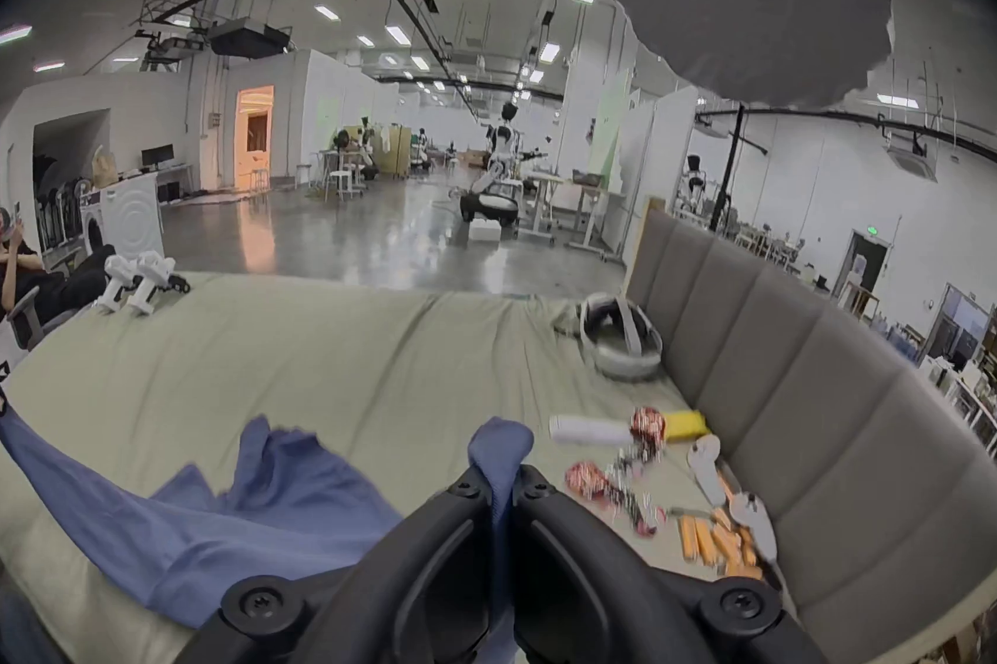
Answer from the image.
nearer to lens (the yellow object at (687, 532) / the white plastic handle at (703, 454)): the yellow object
